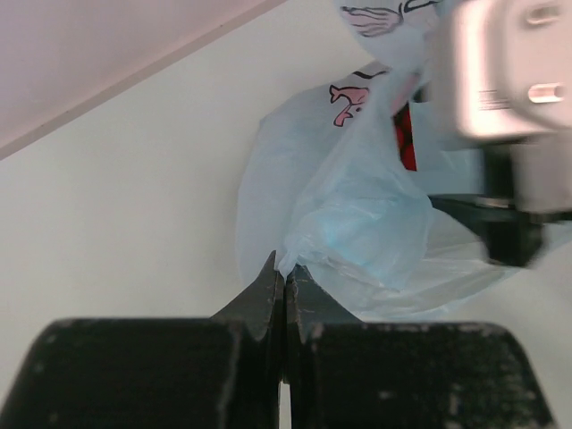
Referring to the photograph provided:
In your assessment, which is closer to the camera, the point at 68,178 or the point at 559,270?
the point at 559,270

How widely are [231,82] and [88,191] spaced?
0.243 metres

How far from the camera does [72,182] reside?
0.456 metres

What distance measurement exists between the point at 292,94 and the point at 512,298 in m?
0.363

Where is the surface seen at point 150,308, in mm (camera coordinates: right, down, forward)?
(-155, 106, 392)

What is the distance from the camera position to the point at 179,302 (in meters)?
0.393

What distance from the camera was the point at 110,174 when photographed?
45.6 cm

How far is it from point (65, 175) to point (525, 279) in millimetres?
573

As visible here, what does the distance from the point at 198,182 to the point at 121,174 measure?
0.106 meters

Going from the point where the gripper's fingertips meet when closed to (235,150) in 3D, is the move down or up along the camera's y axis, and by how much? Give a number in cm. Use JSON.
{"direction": "up", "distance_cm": 10.3}

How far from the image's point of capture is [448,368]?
31mm

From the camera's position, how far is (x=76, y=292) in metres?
0.405

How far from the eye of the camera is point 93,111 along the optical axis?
49.5 cm

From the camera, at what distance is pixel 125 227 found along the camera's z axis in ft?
1.409

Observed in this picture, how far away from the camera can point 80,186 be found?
1.489 ft

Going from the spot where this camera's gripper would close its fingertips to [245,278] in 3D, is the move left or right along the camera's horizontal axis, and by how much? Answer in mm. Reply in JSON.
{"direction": "left", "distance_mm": 46}

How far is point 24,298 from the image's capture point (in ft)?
1.335

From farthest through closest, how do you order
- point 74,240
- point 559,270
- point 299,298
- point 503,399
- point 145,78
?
point 145,78 → point 74,240 → point 559,270 → point 299,298 → point 503,399

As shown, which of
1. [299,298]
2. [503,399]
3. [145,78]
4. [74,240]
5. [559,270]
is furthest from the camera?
[145,78]

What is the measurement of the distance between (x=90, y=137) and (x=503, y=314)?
1.825 feet

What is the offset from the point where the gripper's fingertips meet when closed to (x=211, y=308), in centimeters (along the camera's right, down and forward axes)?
(-8.3, 8.6, 23.8)

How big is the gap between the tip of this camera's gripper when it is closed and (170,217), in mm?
315

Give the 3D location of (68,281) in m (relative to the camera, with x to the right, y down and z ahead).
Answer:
(-0.261, 0.078, 0.411)

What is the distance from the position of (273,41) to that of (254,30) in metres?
0.038

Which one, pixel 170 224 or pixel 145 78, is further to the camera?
pixel 145 78

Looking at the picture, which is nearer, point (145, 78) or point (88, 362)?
point (88, 362)

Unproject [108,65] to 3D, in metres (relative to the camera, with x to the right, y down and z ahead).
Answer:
(-0.255, -0.213, 0.492)
